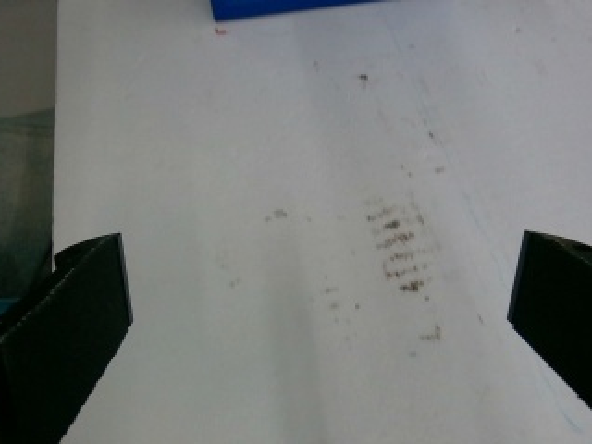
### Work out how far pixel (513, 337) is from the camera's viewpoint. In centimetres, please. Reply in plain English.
From the lens, pixel (513, 337) is about 26.5 centimetres away.

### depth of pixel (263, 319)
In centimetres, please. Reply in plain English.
The distance from the camera to pixel (263, 319) is 26.3 centimetres.

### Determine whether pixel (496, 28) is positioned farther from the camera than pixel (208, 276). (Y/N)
Y

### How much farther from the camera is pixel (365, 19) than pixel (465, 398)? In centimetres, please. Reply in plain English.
Behind pixel (465, 398), at a greater camera distance, sits pixel (365, 19), by 12.2 centimetres.

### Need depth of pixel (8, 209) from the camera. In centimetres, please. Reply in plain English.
Pixel (8, 209) appears at a camera distance of 39.2 centimetres.

